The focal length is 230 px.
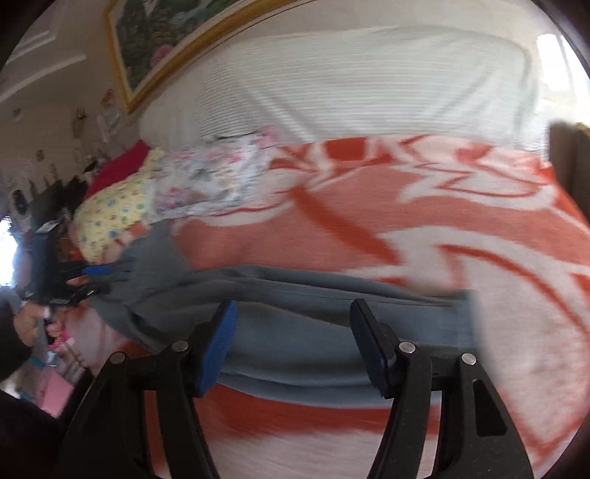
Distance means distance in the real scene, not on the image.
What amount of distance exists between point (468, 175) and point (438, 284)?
0.288 m

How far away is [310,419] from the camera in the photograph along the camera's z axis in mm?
141

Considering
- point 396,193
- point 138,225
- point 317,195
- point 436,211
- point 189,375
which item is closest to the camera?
point 189,375

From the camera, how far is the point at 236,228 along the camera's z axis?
44.7cm

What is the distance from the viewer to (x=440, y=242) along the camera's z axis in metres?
0.241

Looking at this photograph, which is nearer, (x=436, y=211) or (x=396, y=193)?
(x=436, y=211)

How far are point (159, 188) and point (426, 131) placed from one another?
776mm

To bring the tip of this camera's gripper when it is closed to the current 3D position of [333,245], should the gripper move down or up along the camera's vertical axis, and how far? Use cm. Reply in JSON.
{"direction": "up", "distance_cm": 3.4}

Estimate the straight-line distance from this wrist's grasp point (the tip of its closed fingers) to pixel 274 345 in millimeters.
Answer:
73

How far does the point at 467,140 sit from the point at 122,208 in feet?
3.353

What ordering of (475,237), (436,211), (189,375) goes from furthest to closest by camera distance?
(436,211)
(475,237)
(189,375)

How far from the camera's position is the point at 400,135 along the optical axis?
445mm

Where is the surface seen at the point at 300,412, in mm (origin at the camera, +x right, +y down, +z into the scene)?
(6, 138, 148)

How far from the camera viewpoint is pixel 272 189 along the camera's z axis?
529mm

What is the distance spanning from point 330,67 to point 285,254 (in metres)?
0.455

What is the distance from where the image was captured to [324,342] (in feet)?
0.559

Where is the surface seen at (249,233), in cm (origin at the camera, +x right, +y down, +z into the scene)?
(-8.0, -1.8, 41.9)

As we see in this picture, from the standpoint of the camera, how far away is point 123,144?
4.034 feet

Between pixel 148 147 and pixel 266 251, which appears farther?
pixel 148 147

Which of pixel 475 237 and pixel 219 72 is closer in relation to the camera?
pixel 475 237

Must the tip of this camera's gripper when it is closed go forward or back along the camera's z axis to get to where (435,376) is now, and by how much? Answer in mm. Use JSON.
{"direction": "back", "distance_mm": 71}

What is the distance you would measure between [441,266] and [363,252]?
101 mm

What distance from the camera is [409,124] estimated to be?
0.425m

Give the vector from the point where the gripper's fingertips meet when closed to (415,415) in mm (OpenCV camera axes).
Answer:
(32, 9, -89)

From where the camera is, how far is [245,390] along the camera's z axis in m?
0.171

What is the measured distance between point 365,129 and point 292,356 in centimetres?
51.2

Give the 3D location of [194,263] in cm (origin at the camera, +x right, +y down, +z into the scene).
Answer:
(-18.8, 3.8, 40.5)
